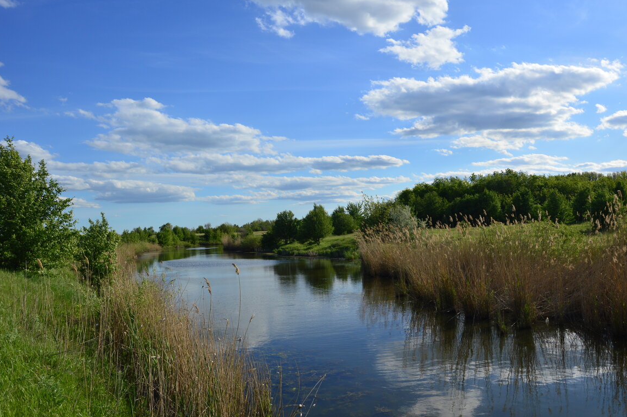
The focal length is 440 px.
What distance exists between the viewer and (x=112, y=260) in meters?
13.2

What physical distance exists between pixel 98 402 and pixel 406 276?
13.5 m

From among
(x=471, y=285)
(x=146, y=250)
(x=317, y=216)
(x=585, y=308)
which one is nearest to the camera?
(x=585, y=308)

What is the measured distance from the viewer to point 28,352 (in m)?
5.58

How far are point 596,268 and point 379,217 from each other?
22.0 meters

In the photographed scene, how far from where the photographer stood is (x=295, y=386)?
22.9 ft

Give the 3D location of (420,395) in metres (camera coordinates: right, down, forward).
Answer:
(1.58, 2.77, 6.45)

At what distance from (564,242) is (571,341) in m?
3.35

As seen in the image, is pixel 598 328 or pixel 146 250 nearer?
pixel 598 328

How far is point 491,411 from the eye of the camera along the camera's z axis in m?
5.80

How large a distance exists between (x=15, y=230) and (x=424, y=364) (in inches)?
566

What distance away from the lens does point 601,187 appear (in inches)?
1211

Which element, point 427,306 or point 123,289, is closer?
point 123,289

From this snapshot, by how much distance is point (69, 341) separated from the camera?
6870 mm

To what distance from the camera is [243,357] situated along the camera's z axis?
5.91 m

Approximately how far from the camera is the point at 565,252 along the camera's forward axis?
10.7 meters

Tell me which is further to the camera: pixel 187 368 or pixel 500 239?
pixel 500 239

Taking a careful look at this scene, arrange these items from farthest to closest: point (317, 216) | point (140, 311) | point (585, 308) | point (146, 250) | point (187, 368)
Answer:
1. point (146, 250)
2. point (317, 216)
3. point (585, 308)
4. point (140, 311)
5. point (187, 368)

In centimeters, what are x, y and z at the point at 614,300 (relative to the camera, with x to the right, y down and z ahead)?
(577, 177, 832)

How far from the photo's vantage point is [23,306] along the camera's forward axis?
24.6 ft

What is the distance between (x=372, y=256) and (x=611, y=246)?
12.4 m

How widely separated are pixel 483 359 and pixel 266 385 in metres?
4.55

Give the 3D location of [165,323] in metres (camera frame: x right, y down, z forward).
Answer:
(-2.12, 1.65, 6.28)
